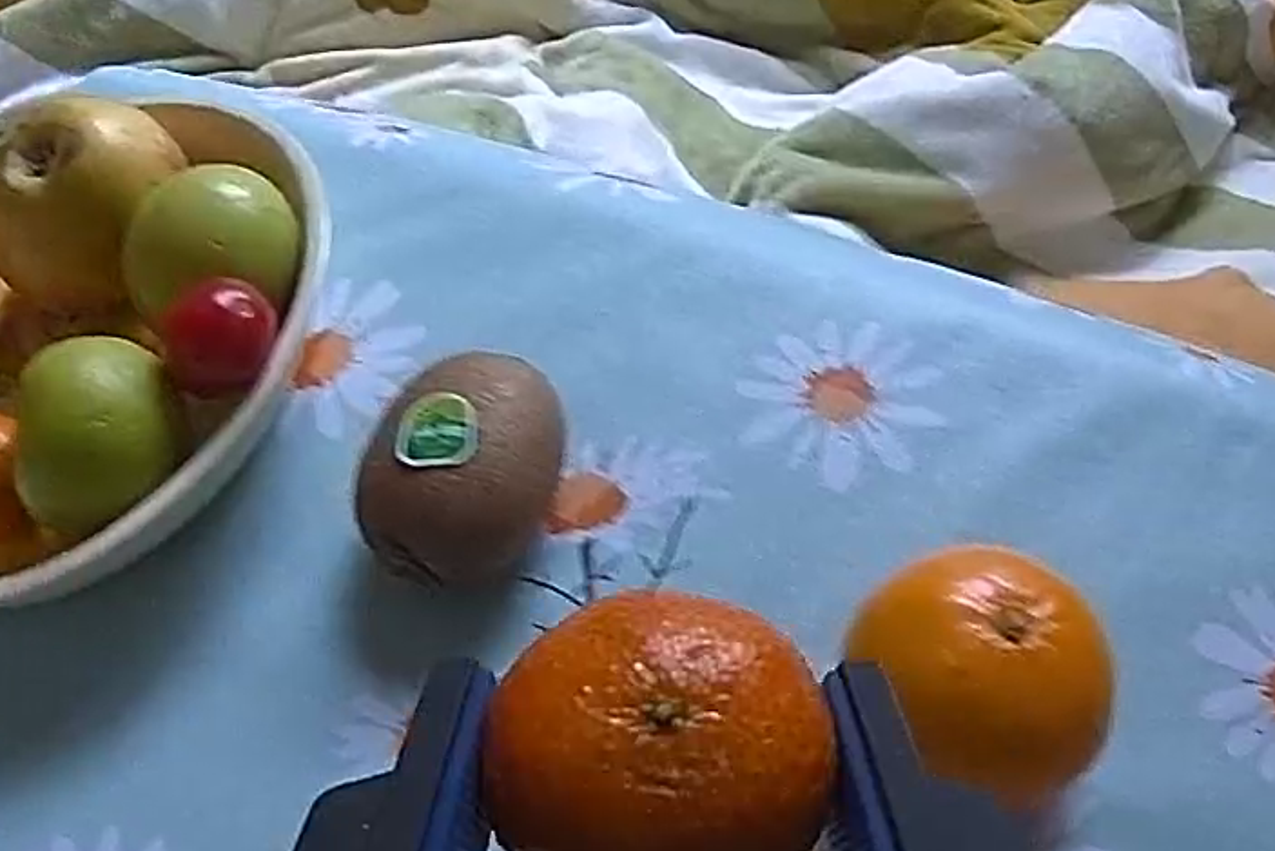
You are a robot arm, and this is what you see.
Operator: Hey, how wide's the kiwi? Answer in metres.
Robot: 0.046 meters
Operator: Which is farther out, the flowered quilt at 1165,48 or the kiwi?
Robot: The flowered quilt
